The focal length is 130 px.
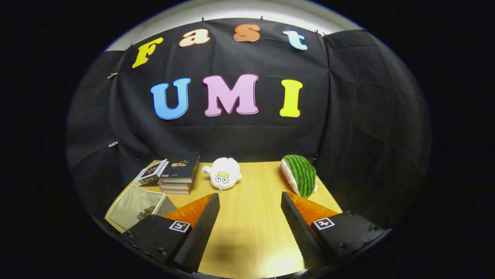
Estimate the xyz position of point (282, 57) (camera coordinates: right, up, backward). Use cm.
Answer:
(22.4, 72.0, -69.4)

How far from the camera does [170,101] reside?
2.402 feet

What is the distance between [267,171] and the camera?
731mm

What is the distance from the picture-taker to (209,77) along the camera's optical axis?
705mm

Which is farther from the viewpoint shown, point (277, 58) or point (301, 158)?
point (277, 58)

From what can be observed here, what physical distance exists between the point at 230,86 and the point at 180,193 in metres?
0.777

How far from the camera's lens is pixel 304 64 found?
0.724 metres

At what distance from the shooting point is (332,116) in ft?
2.821

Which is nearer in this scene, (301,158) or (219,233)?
(219,233)

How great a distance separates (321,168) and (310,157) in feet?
0.610

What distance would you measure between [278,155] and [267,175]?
1.087 ft

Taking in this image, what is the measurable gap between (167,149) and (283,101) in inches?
38.47

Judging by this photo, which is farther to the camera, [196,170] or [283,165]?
[196,170]

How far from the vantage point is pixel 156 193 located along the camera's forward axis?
0.993ft

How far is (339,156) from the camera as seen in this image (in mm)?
829

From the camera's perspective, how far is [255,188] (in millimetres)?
589

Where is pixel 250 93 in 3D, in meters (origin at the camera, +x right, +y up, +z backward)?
(-0.005, 0.391, -0.783)
